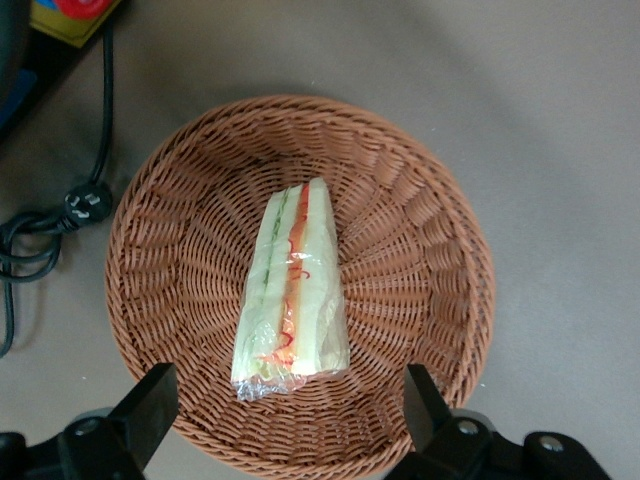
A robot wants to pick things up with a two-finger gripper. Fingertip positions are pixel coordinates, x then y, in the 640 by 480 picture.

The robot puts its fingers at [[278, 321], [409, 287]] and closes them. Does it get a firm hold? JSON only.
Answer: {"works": false, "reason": "finger_hits_object"}

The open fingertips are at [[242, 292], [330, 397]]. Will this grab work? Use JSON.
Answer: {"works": false, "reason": "slips"}

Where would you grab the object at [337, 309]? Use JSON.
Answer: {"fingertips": [[218, 328], [348, 329]]}

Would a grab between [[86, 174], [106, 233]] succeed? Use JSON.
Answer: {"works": true}

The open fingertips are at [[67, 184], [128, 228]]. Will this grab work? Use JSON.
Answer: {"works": true}

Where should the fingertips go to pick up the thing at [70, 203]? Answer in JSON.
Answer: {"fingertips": [[93, 171], [101, 235]]}

